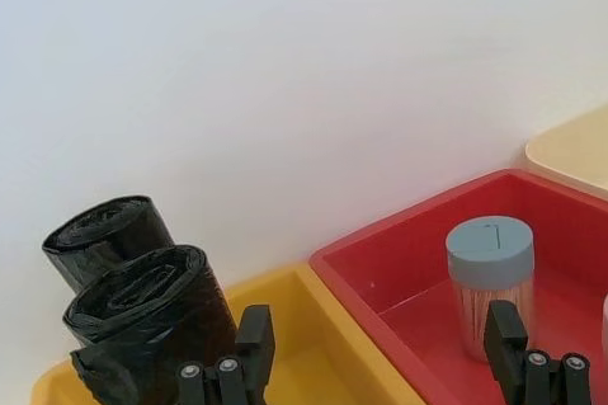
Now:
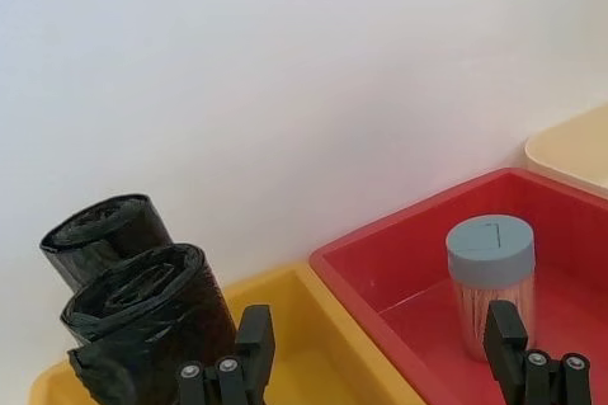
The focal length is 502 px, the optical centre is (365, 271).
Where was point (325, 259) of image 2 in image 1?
[325, 260]
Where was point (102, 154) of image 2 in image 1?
[103, 155]
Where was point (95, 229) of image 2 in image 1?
[97, 230]
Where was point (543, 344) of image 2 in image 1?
[543, 344]
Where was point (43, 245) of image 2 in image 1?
[45, 247]
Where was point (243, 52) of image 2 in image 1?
[243, 54]
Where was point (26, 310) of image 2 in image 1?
[27, 311]
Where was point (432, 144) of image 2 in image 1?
[432, 145]
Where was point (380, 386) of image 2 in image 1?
[380, 387]
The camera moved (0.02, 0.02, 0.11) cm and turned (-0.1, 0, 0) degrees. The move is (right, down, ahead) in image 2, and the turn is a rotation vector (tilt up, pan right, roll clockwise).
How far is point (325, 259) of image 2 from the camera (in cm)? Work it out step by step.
Match in image 1: (325, 260)
Lens distortion: small
Corrected for the turn = (325, 260) rotated by (0.1, 0, 0) degrees = (325, 259)
Parallax in x = 325 − 325 = 0 px, too small to triangulate
Depth by eye ≈ 35.5 cm
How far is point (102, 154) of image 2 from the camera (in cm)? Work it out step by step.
Match in image 1: (103, 155)
Lens distortion: small
Corrected for the turn = (103, 155) rotated by (0.1, 0, 0) degrees = (103, 154)
Parallax in x = 103 − 102 = 1 px, too small to triangulate
Depth by eye ≈ 28.1 cm
